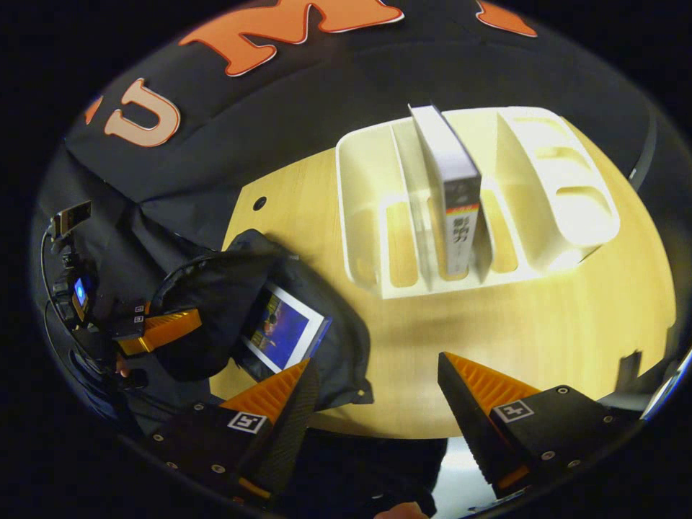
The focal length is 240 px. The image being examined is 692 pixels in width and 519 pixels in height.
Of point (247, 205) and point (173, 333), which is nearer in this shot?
point (173, 333)

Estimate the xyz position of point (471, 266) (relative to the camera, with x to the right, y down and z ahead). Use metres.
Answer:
(0.189, 0.011, 0.315)

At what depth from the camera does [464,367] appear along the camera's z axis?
0.108 meters

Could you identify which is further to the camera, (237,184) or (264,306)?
(237,184)

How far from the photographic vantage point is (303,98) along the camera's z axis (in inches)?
15.69

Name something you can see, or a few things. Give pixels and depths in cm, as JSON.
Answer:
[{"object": "blue cover", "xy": [285, 330], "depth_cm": 39.8}, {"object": "white bookshelf", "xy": [488, 194], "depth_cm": 34.5}]

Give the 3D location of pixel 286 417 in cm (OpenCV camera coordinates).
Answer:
(-2.9, 7.9, 8.0)

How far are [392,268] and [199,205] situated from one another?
85.1 centimetres

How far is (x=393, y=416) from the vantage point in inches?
11.16

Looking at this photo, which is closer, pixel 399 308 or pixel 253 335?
pixel 399 308

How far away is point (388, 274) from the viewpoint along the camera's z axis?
388 millimetres

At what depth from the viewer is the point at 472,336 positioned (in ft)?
0.918

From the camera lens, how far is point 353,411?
0.316 metres

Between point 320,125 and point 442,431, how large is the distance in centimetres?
76.1

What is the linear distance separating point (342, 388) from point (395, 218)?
13.88 inches

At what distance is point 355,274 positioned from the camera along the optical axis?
0.298 meters

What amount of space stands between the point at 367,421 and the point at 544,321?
1.089 ft

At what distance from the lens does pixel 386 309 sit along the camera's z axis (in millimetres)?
364
